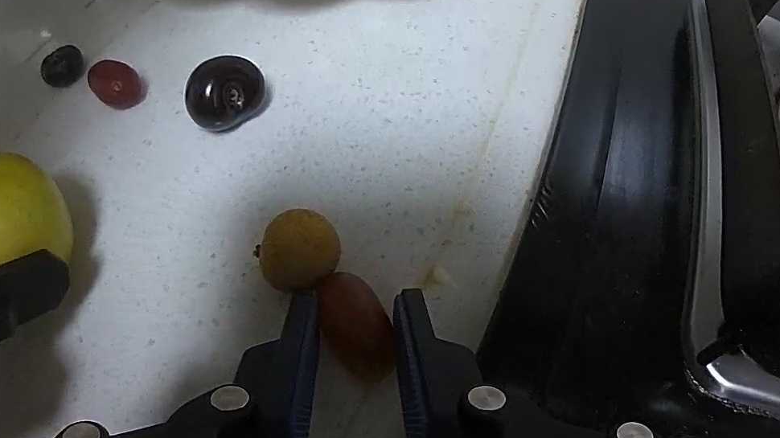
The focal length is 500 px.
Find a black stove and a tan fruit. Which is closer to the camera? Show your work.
Black stove: at (752, 264), depth ≈ 8.9 cm
Tan fruit: at (297, 254), depth ≈ 12.8 cm
Compare the depths: 8.9 < 12.8
Closer: black stove
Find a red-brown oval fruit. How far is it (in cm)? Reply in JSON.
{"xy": [355, 322], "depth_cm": 11.9}
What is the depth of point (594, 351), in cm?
11.6
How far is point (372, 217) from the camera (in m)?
0.153
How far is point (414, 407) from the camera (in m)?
0.083
